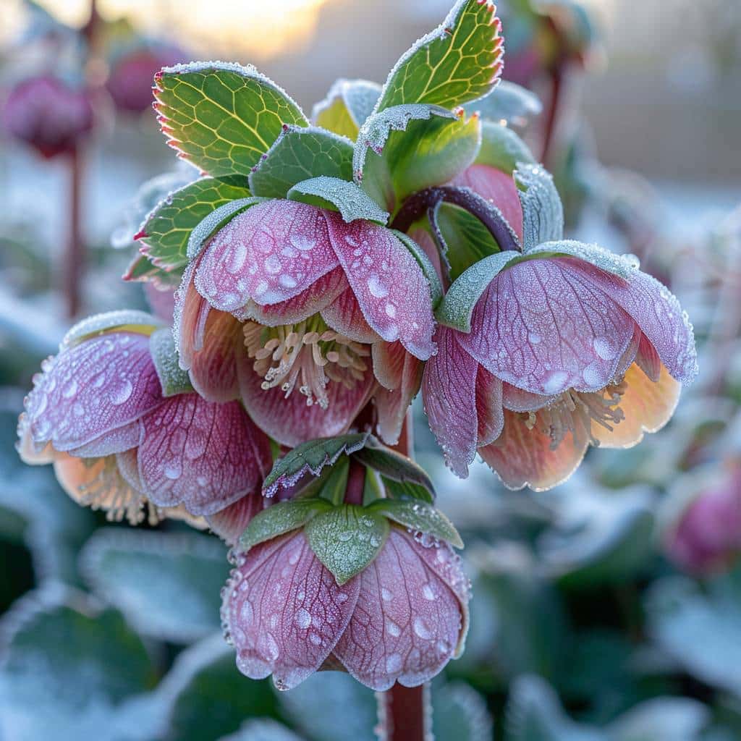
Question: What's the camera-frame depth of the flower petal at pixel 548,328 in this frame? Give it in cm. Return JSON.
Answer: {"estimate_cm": 25.8}

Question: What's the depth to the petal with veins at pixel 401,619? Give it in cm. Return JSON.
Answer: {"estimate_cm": 26.5}

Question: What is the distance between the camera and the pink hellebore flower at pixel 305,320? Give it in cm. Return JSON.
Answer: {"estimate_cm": 27.0}

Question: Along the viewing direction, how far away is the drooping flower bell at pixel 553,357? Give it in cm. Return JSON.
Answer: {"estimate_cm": 25.5}

